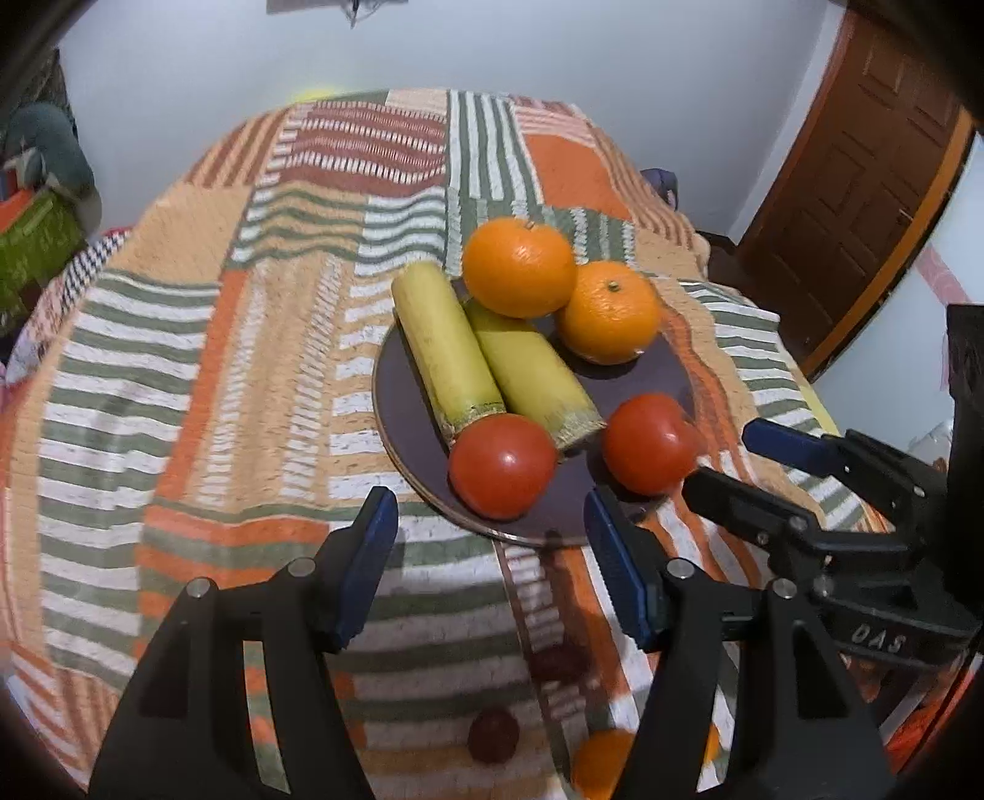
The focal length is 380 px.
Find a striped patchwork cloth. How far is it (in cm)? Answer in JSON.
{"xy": [192, 426], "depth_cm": 17.7}
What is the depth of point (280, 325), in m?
0.212
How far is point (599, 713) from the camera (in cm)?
11.8
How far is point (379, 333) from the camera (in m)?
0.227
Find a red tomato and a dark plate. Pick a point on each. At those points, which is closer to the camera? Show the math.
Red tomato: at (503, 460), depth: about 15.2 cm
Dark plate: at (408, 429), depth: about 19.0 cm
Comparison: 15.2 < 19.0
Closer to the camera: red tomato
